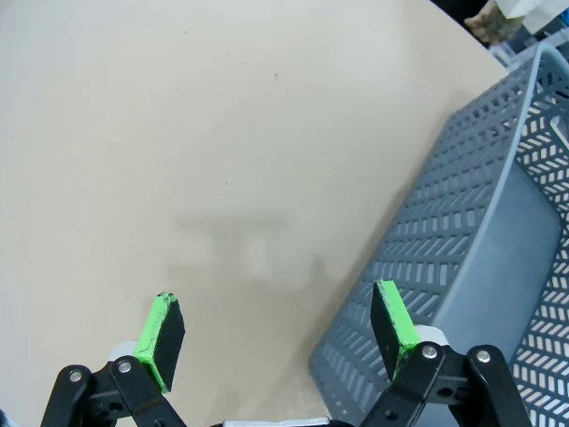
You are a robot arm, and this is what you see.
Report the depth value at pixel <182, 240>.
23.7 cm or so.

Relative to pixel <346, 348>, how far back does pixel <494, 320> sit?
7.4 cm farther.

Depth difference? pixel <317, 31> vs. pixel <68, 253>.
Pixel <317, 31> sits 5.5 cm further back.

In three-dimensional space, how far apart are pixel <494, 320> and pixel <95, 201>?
Around 35.8 cm, point to point.

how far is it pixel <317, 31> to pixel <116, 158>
I'd say 20.5 cm.

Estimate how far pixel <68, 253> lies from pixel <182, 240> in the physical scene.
9.3 cm

